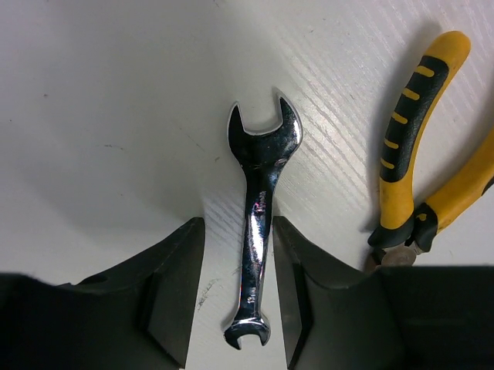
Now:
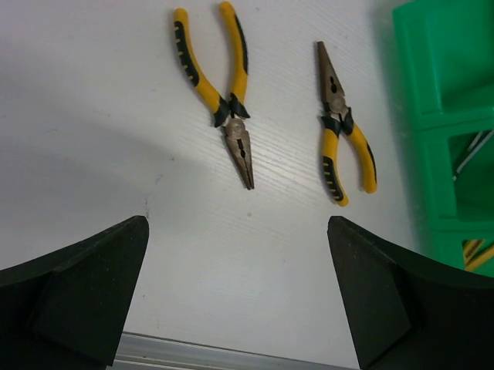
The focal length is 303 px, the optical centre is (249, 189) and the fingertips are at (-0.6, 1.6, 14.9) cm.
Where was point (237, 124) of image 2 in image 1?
[405, 255]
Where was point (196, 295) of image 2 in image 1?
out of view
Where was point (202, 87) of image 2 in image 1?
[398, 191]
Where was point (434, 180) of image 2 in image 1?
out of view
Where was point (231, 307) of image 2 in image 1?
out of view
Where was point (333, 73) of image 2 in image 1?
out of view
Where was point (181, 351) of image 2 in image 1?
out of view
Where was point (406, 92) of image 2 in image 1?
out of view
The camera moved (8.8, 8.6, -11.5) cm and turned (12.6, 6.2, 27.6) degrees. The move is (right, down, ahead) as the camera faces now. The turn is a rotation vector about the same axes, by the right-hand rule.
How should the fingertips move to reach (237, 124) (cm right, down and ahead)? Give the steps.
In image 1: (405, 255)
Lens distortion: small
Corrected for the turn = (405, 255) rotated by (-12.6, -6.2, -27.6) degrees = (400, 247)
Shift in x = 400 - 237 = 163 px
Pixels from centre = 400 - 249 = 151 px
Depth = (focal length * move right - pixels from centre * move ahead) / shift = (303 * 8.8 - 151 * (-11.5)) / 163 = (2666.4 - (-1736.5)) / 163 = 4402.9 / 163 = 27.0 cm
Right of the camera = (x - centre x) * depth / focal length = (237 - 249) * 27.0 / 303 = -1.1 cm
Down from the camera = (y - centre y) * depth / focal length = (124 - 189) * 27.0 / 303 = -5.8 cm
Offset = (right, down, depth) - fingertips = (-1.1, -5.8, 27.0) - (-0.6, 1.6, 14.9) = (-0.5, -7.4, 12.1) cm
Would the fingertips close on that exact spot? no
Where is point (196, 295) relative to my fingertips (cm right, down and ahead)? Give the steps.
In image 1: out of view, so can't triangulate
Depth by eye: about 29.9 cm
Right of the camera = (x - centre x) * depth / focal length = (196 - 249) * 29.9 / 303 = -5.2 cm
Down from the camera = (y - centre y) * depth / focal length = (295 - 189) * 29.9 / 303 = 10.5 cm
Offset = (right, down, depth) - fingertips = (-5.2, 10.5, 29.9) - (-0.6, 1.6, 14.9) = (-4.6, 8.9, 15.0) cm
Would the fingertips close on that exact spot? no
